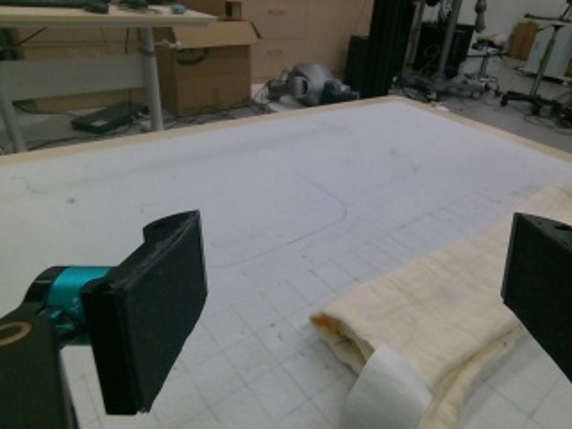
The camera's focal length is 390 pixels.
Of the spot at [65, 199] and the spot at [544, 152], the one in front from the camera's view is the spot at [65, 199].
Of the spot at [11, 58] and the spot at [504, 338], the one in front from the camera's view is the spot at [504, 338].
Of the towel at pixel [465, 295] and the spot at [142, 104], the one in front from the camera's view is the towel at pixel [465, 295].
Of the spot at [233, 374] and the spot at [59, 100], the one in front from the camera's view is the spot at [233, 374].
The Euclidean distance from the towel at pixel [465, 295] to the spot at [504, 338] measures 3 cm.
